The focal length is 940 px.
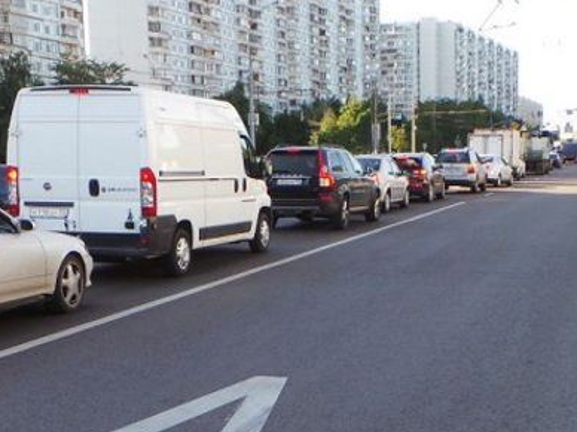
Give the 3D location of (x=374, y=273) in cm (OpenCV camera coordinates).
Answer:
(115, 78, 1259)

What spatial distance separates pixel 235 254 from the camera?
15227 millimetres

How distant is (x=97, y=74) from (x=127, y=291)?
7001 cm

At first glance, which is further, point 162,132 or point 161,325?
point 162,132

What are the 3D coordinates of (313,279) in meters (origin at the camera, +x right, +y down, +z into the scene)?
(0.31, 0.82, 12.05)

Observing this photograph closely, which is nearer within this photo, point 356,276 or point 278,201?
point 356,276

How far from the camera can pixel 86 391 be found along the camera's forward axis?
6.38m

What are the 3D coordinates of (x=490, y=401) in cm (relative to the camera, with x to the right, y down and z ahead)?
(132, 122, 613)

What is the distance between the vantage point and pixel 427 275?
12.4m

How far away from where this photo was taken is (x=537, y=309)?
9677 millimetres

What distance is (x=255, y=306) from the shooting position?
9952mm

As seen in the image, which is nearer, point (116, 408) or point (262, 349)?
point (116, 408)

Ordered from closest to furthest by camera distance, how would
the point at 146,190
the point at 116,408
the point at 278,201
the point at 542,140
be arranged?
the point at 116,408, the point at 146,190, the point at 278,201, the point at 542,140

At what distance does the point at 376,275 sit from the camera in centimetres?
1243

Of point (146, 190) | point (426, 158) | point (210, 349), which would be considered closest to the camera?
point (210, 349)

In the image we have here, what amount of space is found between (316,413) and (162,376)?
4.79 ft

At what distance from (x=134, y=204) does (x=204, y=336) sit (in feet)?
11.9

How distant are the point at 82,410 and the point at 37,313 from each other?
3.89m

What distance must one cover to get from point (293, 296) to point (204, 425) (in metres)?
5.14

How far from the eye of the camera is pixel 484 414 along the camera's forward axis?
582cm

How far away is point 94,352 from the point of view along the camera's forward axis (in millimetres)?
7633

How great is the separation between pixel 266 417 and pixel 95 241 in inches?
254

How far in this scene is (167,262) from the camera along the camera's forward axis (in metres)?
12.3
